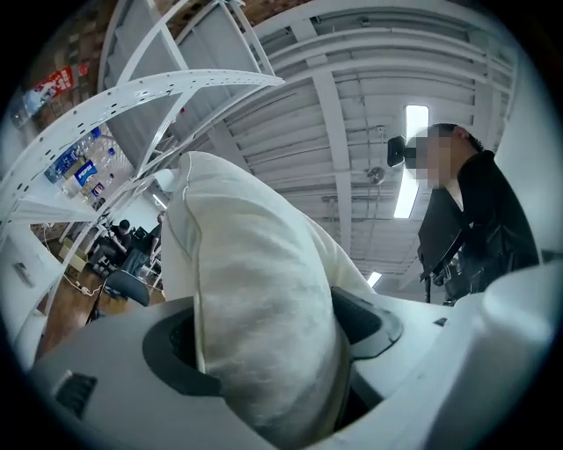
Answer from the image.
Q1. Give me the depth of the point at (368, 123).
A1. ~115.6 centimetres

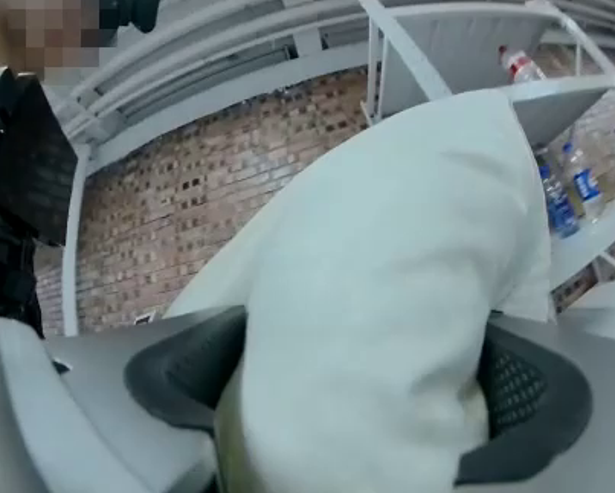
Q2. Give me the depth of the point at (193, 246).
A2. ~121.9 centimetres

